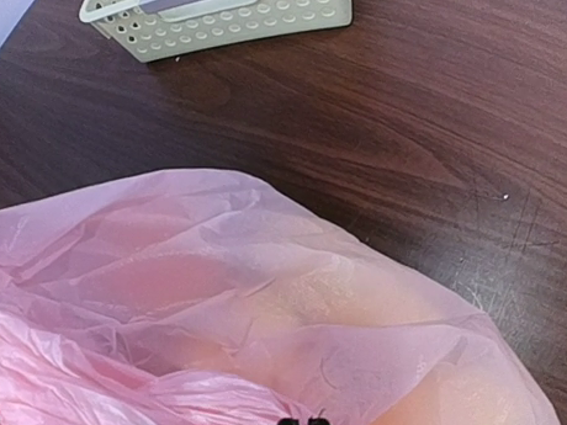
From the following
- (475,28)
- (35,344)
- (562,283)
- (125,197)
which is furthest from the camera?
(475,28)

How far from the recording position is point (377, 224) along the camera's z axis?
0.24 metres

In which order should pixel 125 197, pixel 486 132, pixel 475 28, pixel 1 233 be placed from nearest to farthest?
1. pixel 1 233
2. pixel 125 197
3. pixel 486 132
4. pixel 475 28

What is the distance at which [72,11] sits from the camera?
43.6cm

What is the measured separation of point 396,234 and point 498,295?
7.0cm

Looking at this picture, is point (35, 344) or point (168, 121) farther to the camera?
point (168, 121)

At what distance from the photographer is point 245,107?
0.985ft

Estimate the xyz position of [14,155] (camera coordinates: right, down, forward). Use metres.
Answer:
(-0.289, -0.060, 0.382)

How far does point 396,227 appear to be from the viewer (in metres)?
0.24

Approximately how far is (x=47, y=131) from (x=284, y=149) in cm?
26.0

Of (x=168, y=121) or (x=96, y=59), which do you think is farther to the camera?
(x=96, y=59)

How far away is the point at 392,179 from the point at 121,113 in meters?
0.24

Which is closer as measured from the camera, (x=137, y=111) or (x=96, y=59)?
(x=137, y=111)

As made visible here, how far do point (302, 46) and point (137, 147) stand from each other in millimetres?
153

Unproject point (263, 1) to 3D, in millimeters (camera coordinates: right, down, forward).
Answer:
(-15, -147, 267)

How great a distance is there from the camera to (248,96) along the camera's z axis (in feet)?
0.99

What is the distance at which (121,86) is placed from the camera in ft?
1.16

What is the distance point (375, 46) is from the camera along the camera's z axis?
11.11 inches

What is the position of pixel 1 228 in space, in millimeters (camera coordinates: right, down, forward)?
(-117, 6, 146)

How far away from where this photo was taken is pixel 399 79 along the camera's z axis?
0.880ft

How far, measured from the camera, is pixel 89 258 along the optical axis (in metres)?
0.16

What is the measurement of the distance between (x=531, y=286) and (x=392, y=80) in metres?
0.16

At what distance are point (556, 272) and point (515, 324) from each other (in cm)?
3.9
